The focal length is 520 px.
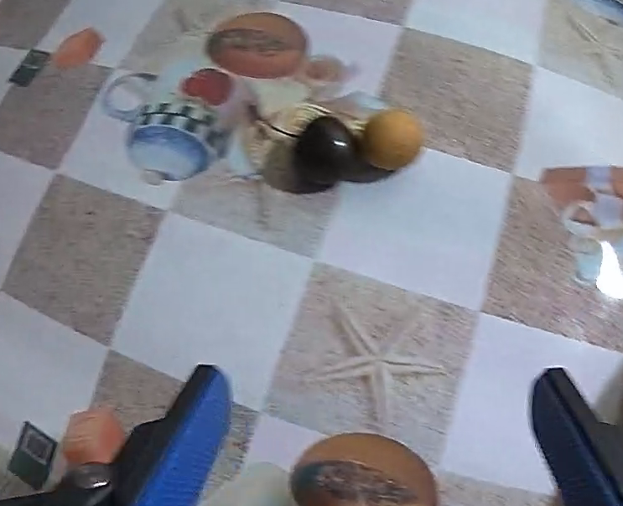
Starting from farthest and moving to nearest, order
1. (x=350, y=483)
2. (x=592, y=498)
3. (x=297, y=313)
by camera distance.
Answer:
(x=297, y=313), (x=350, y=483), (x=592, y=498)

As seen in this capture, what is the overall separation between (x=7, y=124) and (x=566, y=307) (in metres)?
0.29

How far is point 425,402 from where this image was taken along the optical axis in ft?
0.59

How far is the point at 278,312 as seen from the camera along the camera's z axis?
19.6cm

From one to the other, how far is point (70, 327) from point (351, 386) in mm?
119

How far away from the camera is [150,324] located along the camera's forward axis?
19.8cm

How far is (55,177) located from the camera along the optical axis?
0.23 metres

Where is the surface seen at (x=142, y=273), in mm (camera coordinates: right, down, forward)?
(-70, 9, 205)

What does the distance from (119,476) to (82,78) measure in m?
0.23

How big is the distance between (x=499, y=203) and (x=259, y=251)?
100 millimetres

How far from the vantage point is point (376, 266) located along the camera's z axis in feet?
0.65

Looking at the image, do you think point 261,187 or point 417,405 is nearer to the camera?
point 417,405

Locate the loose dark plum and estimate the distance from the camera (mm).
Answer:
(325, 152), 196 mm

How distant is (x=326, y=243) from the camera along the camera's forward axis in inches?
7.99

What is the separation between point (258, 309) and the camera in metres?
0.20

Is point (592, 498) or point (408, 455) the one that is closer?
point (592, 498)

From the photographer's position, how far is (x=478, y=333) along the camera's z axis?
0.611 ft

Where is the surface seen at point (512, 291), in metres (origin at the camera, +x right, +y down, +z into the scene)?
(0.078, 0.015, 0.190)
